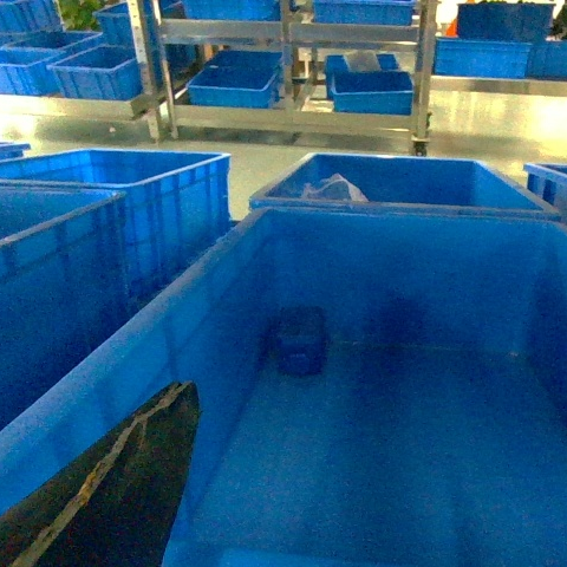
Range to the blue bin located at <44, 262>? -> The blue bin located at <44, 262> sits 16.5 inches from the camera.
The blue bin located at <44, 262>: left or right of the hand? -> In the photo, the blue bin located at <44, 262> is found to the left of the gripper.
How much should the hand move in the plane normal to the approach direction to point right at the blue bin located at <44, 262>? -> To center the blue bin located at <44, 262> on the tool axis, the gripper moves 11.0 inches left and 4.7 inches down.
